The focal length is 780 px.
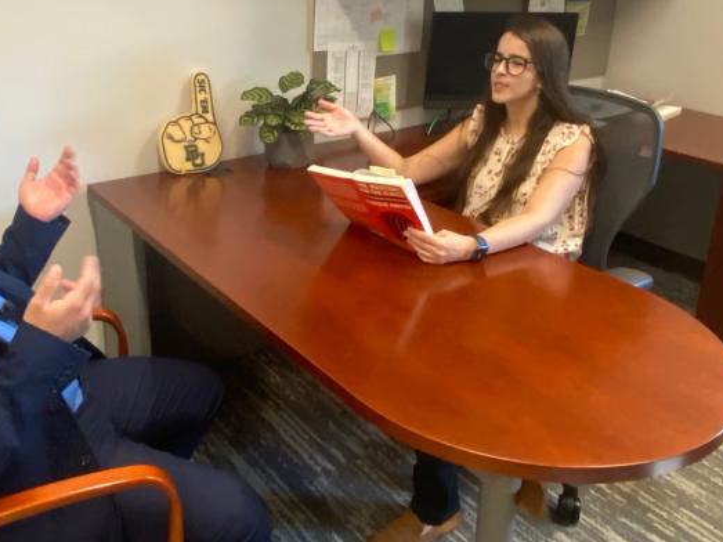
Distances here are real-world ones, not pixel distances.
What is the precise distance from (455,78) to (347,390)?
1.84 metres

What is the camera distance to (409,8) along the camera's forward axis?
2725 millimetres

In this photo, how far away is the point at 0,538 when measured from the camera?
1275 millimetres

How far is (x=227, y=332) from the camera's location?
266cm

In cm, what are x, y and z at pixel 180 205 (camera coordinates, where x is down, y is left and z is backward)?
(-18, 50, -209)

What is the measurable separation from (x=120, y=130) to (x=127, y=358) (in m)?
0.79

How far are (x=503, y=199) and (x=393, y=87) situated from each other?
93 centimetres

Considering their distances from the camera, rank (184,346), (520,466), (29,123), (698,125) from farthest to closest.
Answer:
1. (698,125)
2. (184,346)
3. (29,123)
4. (520,466)

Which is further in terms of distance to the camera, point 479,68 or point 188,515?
point 479,68

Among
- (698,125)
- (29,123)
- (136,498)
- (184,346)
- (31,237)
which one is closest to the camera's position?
(136,498)

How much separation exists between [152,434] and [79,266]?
0.85 meters

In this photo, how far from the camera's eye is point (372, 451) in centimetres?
236

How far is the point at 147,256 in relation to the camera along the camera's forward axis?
2222 mm

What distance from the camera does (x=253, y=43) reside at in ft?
7.88

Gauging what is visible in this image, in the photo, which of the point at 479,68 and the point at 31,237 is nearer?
the point at 31,237

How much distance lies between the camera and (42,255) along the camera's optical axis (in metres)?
1.67

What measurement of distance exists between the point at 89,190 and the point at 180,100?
1.27ft

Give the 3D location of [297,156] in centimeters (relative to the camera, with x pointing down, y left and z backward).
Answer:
(-36, 20, -240)

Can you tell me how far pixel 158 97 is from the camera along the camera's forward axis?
227 cm

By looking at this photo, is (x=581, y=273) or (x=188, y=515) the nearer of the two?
(x=188, y=515)

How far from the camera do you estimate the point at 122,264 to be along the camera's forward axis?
89.0 inches

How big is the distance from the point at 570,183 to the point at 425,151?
51cm

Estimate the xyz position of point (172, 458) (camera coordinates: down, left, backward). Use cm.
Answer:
(35, 36, -149)
